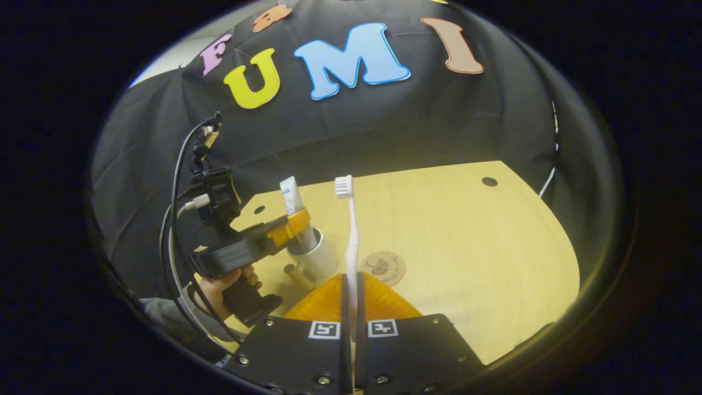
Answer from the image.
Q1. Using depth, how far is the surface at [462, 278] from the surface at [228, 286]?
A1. about 33.8cm

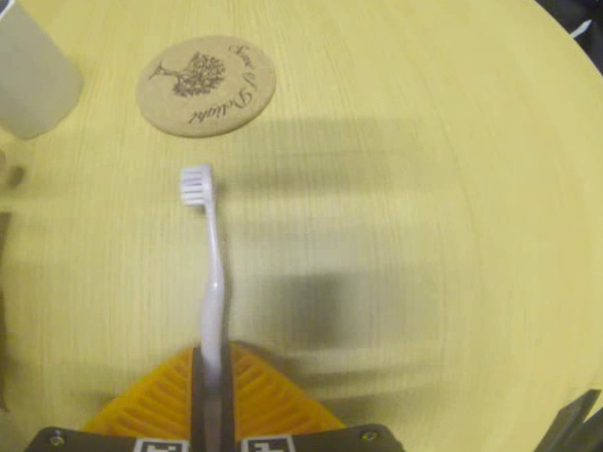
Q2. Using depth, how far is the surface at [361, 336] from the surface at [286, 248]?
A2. about 6.0cm

